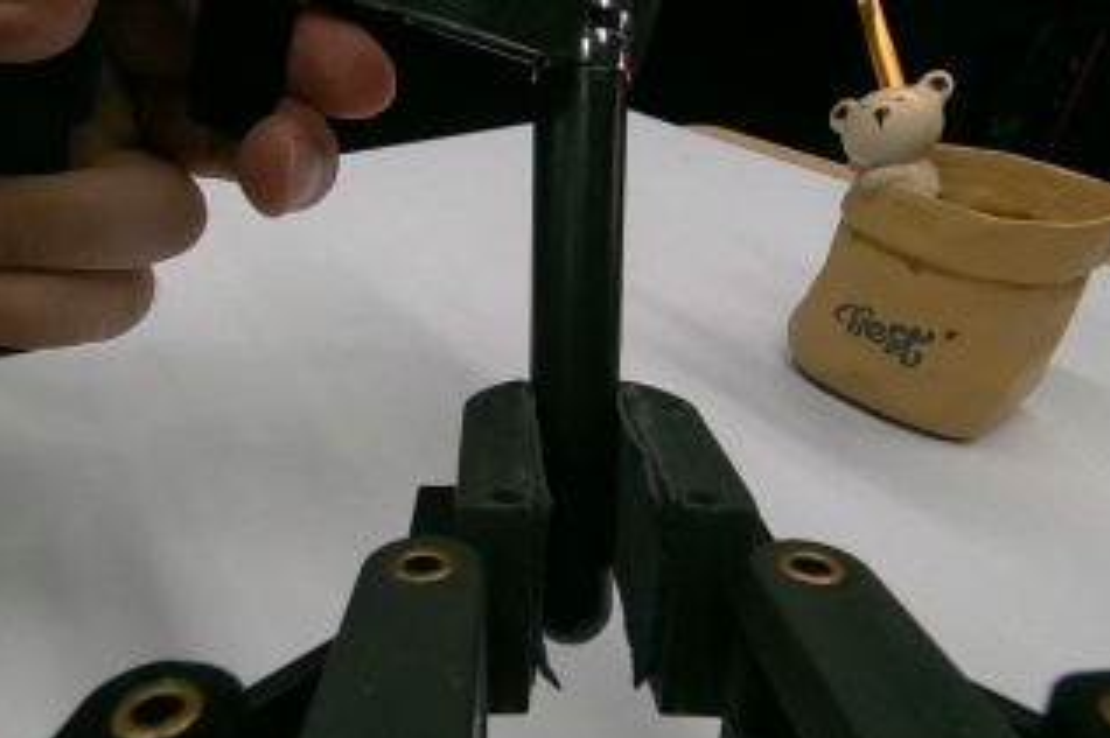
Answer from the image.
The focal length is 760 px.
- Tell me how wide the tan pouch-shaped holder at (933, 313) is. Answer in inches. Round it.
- About 3 inches.
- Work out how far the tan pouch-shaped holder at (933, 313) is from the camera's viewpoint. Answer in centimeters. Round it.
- The depth is 23 centimeters.
